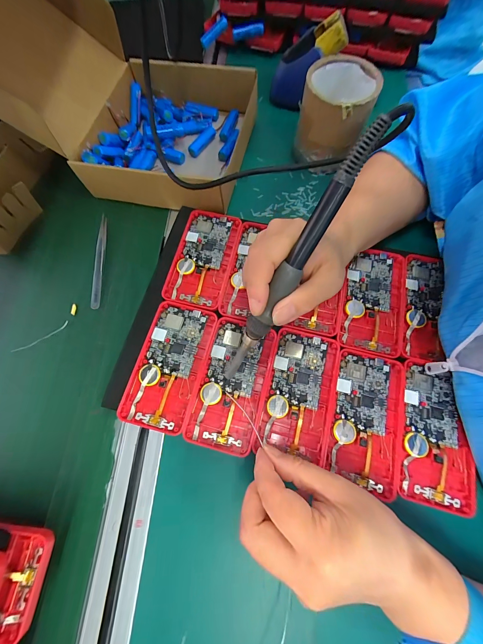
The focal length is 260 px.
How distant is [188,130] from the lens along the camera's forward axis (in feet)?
1.26

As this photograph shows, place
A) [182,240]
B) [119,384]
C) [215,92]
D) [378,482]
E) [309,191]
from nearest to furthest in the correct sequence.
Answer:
1. [378,482]
2. [119,384]
3. [182,240]
4. [309,191]
5. [215,92]

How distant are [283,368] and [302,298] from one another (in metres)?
0.10

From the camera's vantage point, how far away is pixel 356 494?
0.18m

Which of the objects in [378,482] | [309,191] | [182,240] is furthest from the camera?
[309,191]

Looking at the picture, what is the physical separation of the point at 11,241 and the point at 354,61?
47.1 centimetres

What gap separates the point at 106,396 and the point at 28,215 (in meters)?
0.26

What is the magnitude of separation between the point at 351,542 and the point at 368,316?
0.19 meters

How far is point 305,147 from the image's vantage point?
0.34 m

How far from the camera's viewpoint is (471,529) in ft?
0.75

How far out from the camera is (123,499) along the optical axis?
0.24 meters

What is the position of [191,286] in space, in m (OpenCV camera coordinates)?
(-0.055, -0.040, 0.293)

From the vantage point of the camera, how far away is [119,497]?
0.24 m

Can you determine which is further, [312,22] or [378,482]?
[312,22]

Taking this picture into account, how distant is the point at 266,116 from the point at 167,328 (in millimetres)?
382

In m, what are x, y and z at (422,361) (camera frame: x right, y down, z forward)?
(0.175, 0.038, 0.255)

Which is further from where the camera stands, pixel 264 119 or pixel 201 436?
pixel 264 119

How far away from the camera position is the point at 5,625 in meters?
0.18

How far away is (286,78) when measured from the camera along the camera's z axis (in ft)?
1.25

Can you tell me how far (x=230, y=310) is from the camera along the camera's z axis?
0.28 meters

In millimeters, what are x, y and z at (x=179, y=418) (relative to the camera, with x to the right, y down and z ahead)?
(-57, 88, 239)

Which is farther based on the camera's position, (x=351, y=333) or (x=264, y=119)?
(x=264, y=119)

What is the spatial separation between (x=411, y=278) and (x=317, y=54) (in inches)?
13.16
